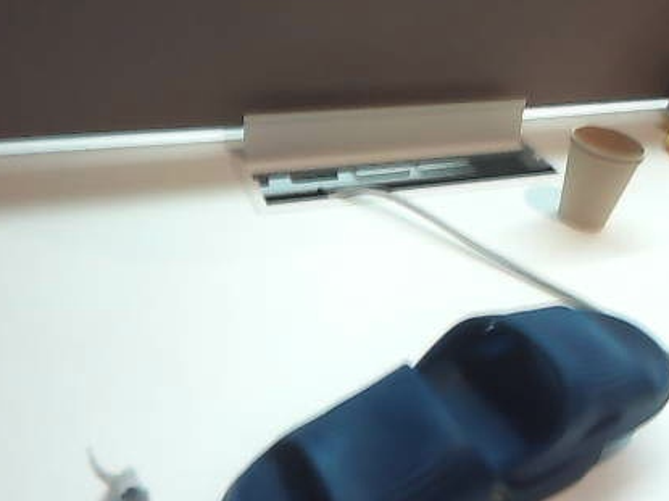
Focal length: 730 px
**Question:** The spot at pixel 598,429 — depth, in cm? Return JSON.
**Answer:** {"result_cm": 48.0}

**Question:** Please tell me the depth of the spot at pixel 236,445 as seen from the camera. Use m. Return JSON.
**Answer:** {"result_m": 0.513}

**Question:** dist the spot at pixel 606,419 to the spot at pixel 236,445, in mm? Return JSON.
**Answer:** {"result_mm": 250}

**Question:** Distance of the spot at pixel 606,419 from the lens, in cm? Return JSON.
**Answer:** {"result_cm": 47.8}

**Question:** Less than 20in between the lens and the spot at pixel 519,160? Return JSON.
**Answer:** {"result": false}

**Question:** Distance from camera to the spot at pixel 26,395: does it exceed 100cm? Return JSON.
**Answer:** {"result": false}

